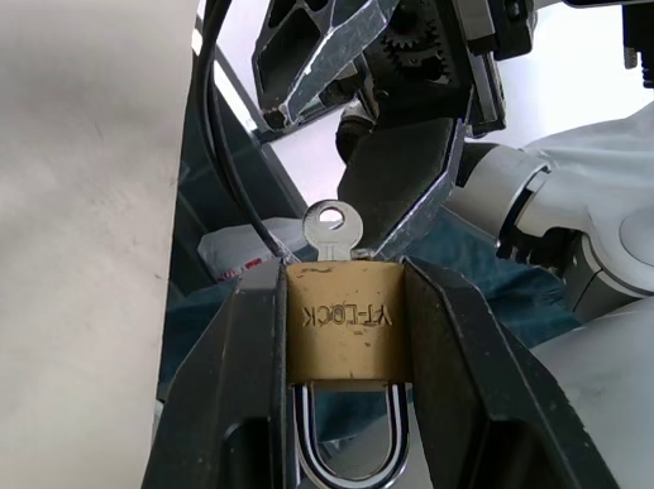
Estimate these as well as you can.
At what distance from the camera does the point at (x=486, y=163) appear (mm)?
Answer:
That's 339 mm.
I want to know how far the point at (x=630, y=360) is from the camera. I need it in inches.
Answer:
About 9.5 in.
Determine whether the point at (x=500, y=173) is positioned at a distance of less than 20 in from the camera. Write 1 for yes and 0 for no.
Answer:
1
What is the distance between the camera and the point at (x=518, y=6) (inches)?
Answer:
It's about 5.2 in away.
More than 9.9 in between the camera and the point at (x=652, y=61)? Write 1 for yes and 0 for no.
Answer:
0
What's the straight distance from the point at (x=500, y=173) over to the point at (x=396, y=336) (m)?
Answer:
I'd say 0.271 m.
